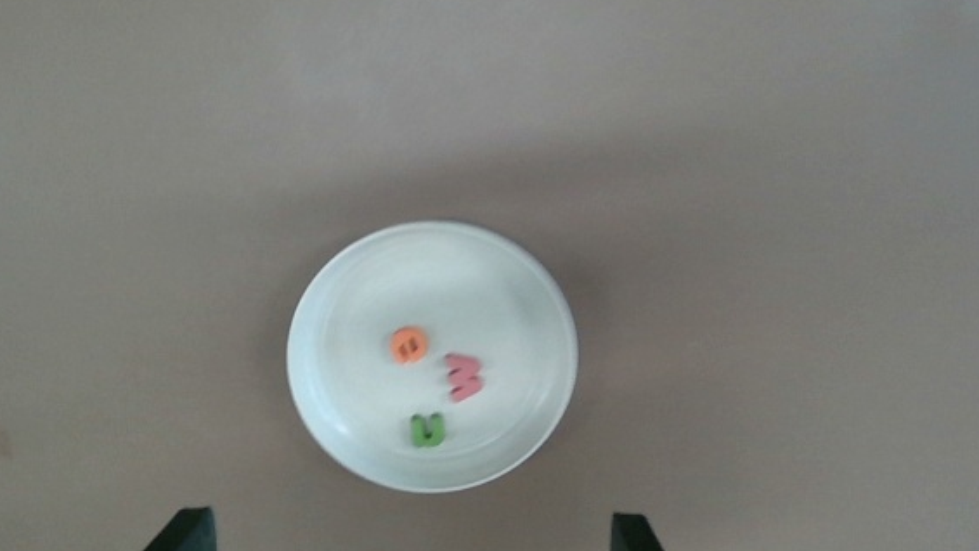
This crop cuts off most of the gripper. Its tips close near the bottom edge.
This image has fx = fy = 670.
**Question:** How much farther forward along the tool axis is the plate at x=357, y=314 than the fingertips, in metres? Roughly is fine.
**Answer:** 0.32 metres

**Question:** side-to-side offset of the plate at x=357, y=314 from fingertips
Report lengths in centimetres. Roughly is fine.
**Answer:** 6 centimetres to the left

